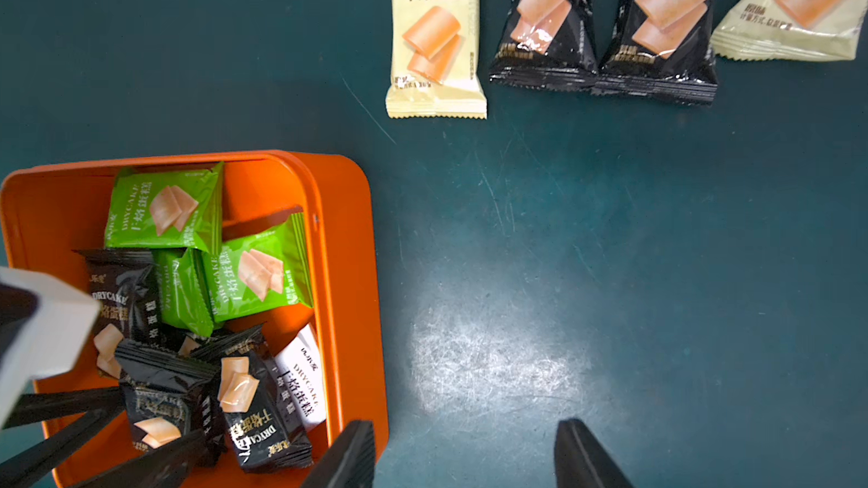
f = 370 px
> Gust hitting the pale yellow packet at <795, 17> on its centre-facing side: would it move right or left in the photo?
Right
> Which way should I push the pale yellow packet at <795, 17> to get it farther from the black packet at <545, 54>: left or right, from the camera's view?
Right
